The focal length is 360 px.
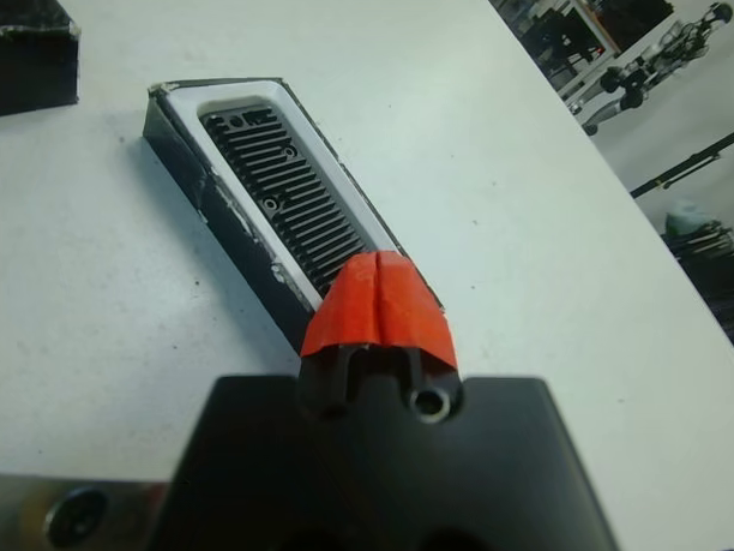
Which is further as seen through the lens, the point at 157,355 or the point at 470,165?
the point at 470,165

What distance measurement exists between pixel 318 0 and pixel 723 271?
7.696 ft

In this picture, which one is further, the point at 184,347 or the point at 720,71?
the point at 720,71

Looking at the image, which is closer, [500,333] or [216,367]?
[216,367]

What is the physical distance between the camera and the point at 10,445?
6.2cm

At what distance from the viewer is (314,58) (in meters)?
0.165

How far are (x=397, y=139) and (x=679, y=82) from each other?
3387 mm

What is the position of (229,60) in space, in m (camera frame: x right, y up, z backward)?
(-0.050, 0.078, -0.135)

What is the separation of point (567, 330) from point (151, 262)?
0.183m

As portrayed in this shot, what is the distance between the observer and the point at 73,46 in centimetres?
9.2

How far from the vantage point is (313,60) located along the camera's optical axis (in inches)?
6.45

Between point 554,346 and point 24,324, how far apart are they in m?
0.187

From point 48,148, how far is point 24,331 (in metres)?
0.046

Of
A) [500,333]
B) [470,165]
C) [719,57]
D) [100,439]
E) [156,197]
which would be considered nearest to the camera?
[100,439]

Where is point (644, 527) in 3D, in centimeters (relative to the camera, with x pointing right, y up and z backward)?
(12.1, -11.0, -14.5)

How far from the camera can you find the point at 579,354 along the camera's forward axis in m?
0.177

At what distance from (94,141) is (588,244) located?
26.2 centimetres

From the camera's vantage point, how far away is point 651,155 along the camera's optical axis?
268.0 centimetres

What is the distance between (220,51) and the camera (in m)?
0.134

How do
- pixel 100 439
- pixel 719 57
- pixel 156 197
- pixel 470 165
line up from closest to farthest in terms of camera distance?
pixel 100 439 → pixel 156 197 → pixel 470 165 → pixel 719 57

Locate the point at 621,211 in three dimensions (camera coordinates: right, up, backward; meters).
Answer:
(0.219, 0.054, -0.305)

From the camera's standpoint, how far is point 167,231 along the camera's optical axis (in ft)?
0.310

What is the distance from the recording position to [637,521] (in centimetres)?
14.4
